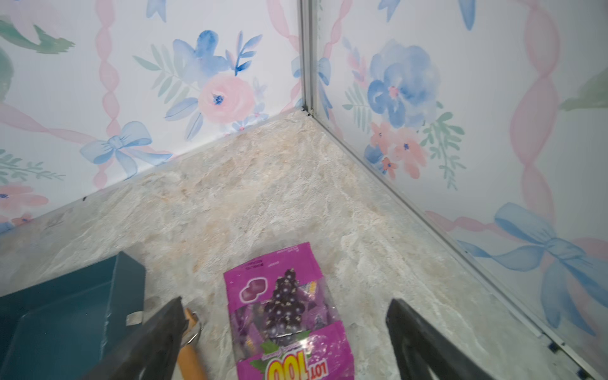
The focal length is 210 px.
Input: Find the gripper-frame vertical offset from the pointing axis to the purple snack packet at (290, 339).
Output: The up/down offset of the purple snack packet at (290, 339) from the tool axis, in the tool frame, is 6.9 in down.
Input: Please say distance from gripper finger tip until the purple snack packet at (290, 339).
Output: The purple snack packet at (290, 339) is 7.7 in away.
